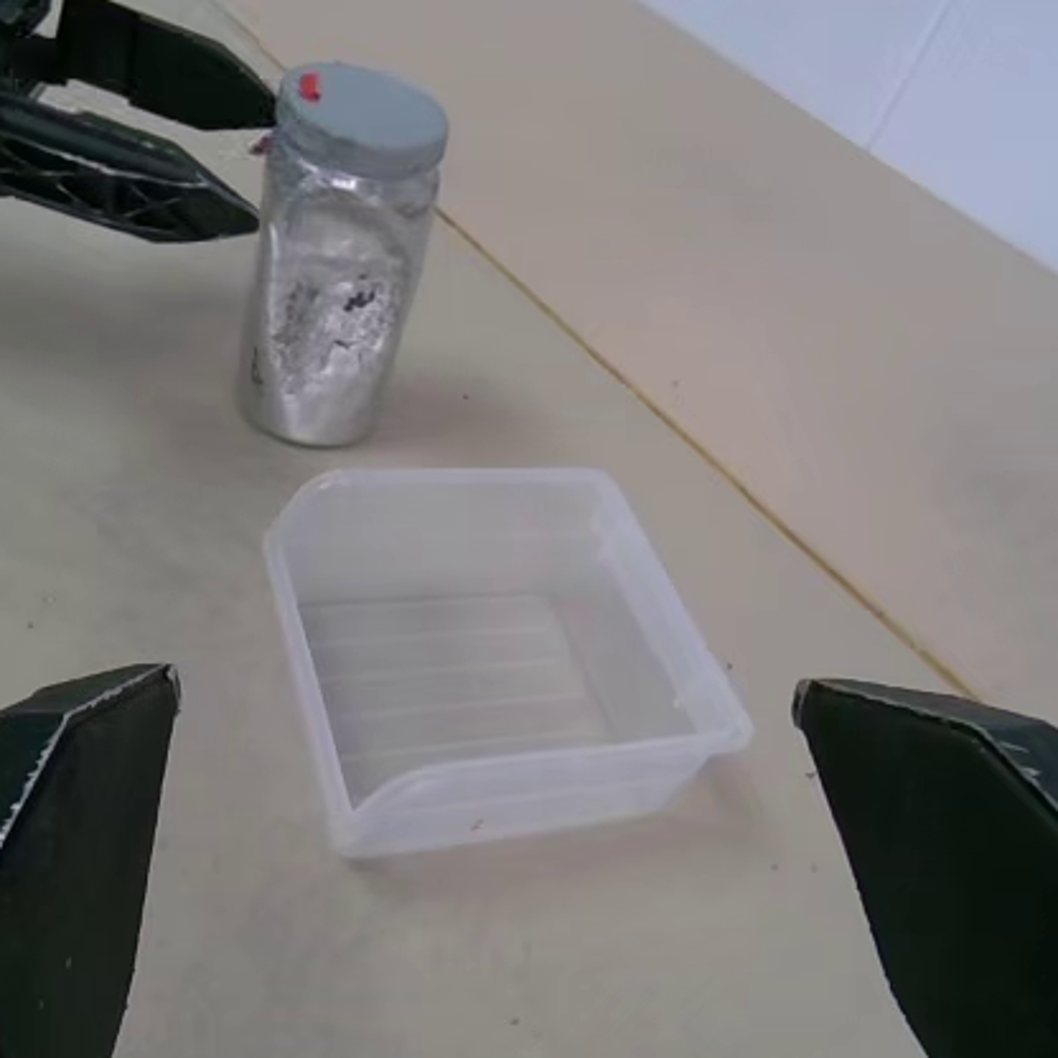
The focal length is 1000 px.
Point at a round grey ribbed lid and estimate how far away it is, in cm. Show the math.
Position in the image: (362, 123)
Endpoints: (277, 100), (445, 142)
Span in pixels = √((445 − 277)² + (142 − 100)²) = 173 px
True span ≈ 4.9 cm
Distance = focal length × true span / span in pixels = 1000 × 4.9 / 173 = 28.3 cm
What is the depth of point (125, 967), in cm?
8.7
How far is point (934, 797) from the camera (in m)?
0.080
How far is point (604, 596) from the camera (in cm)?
31.2
